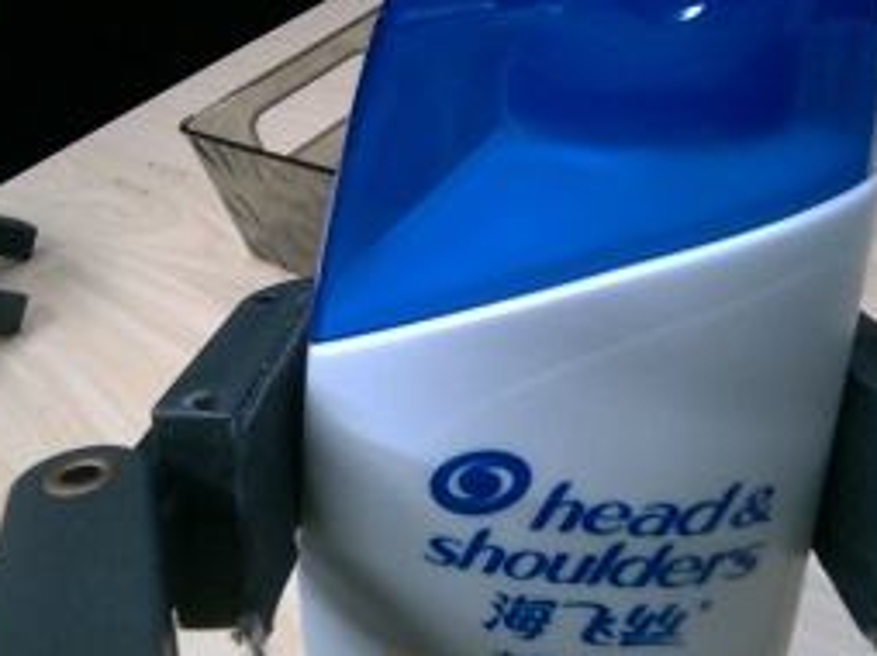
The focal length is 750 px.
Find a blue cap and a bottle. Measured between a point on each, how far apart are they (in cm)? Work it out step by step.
Blue cap: pixel (619, 94), depth ≈ 6.3 cm
Bottle: pixel (602, 233), depth ≈ 6.6 cm
Offset in the image plane ≈ 1.2 cm
Depth offset = 6.6 − 6.3 = 0.3 cm
Distance = √(offset in the image plane² + depth offset²) = √(1.2² + 0.3²) = 1.2 cm
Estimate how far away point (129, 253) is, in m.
0.425
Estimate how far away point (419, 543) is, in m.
0.076
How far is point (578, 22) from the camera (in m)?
0.062
